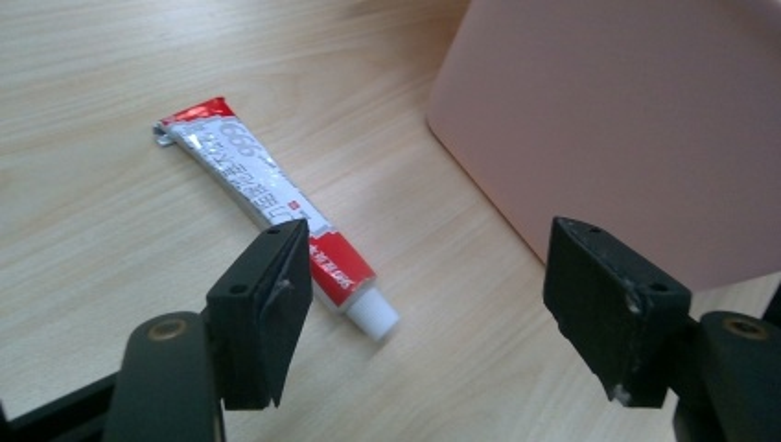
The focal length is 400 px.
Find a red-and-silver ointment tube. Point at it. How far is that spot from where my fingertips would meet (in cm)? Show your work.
Where the fingertips would meet: at (424, 247), depth ≈ 11.4 cm
Red-and-silver ointment tube: at (205, 127), depth ≈ 16.7 cm
Ahead = object depth − fingertip depth = 16.7 − 11.4 = 5.3 cm
Right of the fingertips ≈ -8.7 cm
Down from the fingertips ≈ -4.7 cm
Distance = √(ahead² + right² + down²) = √(5.3² + (-8.7)² + (-4.7)²) = 11.2 cm
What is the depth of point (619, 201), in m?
0.147
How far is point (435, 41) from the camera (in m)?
0.250
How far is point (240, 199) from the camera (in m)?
0.162
